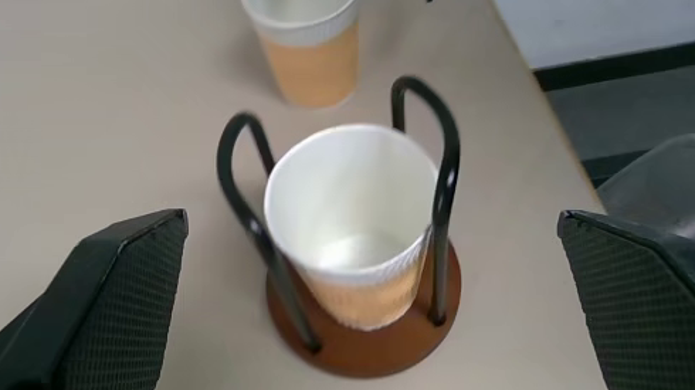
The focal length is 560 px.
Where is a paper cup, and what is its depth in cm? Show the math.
Pixel: (308, 64)
Edges: (254, 25), (356, 30)
Span in pixels = √((356 - 254)² + (30 - 25)²) = 102 px
True span ≈ 6.0 cm
Distance = focal length × true span / span in pixels = 560 × 6.0 / 102 = 32.9 cm
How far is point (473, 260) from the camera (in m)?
0.30
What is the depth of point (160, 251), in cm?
9.1
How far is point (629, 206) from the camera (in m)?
0.46
